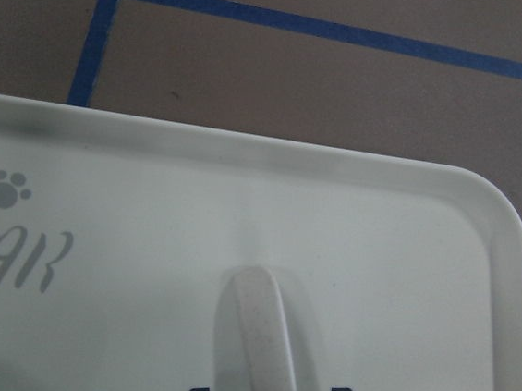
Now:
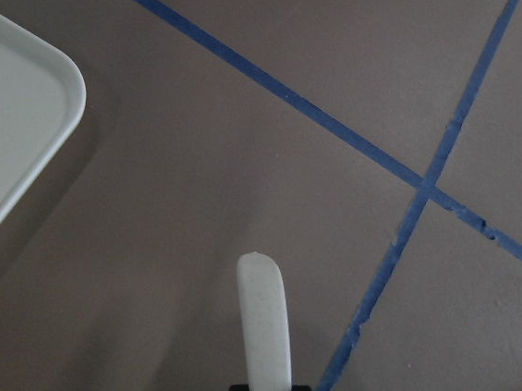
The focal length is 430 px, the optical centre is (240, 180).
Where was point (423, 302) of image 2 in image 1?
out of view
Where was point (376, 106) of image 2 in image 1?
out of view
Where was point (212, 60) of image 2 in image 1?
out of view
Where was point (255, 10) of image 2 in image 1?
out of view
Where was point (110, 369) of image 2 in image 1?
out of view
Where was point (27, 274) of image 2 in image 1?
out of view
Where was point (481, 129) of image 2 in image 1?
out of view
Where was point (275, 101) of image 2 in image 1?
out of view
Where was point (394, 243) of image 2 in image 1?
out of view
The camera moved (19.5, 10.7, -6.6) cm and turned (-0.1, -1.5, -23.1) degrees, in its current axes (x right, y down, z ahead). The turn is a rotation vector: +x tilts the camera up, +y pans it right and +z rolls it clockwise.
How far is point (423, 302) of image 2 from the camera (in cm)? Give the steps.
In image 1: out of view, so can't triangulate
Depth by eye ~ 27.2 cm
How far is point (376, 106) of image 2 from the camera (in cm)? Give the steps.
In image 1: out of view, so can't triangulate
Depth by eye ~ 29.6 cm
